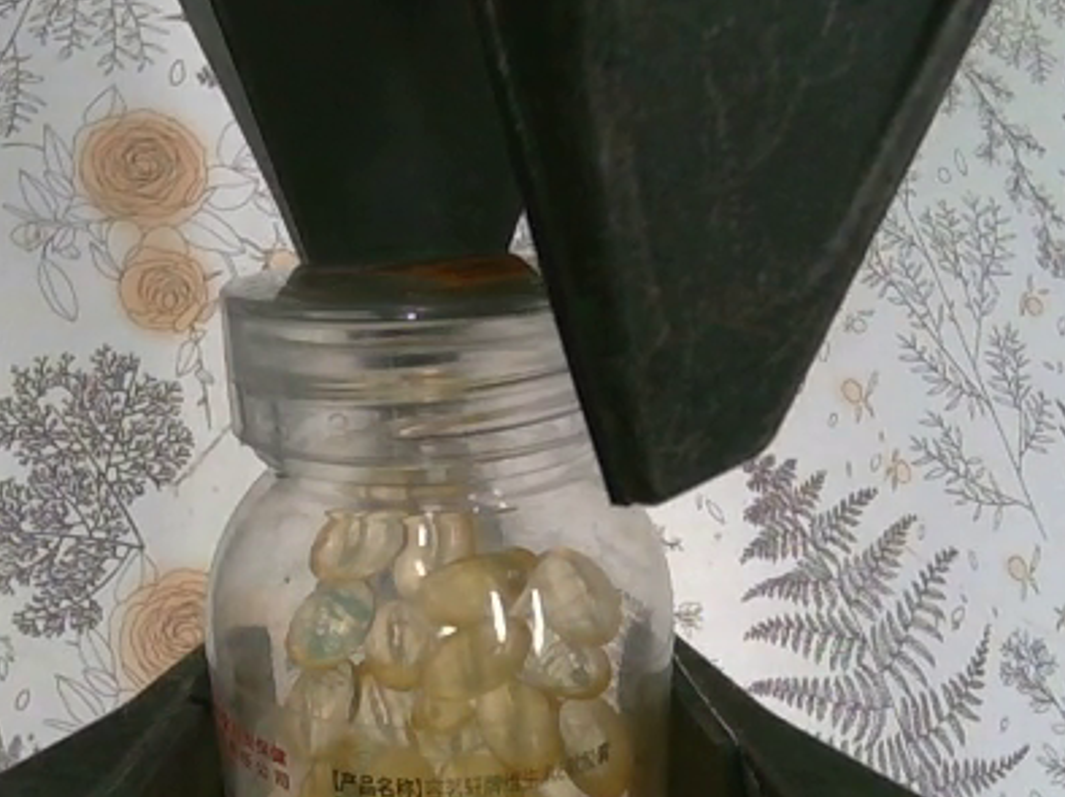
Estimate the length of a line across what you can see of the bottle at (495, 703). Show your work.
True span ≈ 4.6 cm
Edge pixels: (217, 703), (666, 703)
Apparent span = 666 - 217 = 449 px
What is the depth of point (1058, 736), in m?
0.371
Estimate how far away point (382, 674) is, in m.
0.096
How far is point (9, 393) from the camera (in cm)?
30.3
